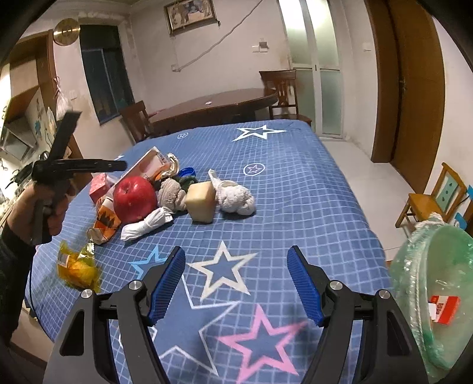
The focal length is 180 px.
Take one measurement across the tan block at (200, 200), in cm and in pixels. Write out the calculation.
True size ≈ 5.4 cm
Endpoints: (198, 182), (203, 223)
Apparent size = √((203 - 198)² + (223 - 182)²) = 41 px
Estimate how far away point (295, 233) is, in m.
0.20
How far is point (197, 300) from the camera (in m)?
0.15
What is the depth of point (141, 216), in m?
0.25
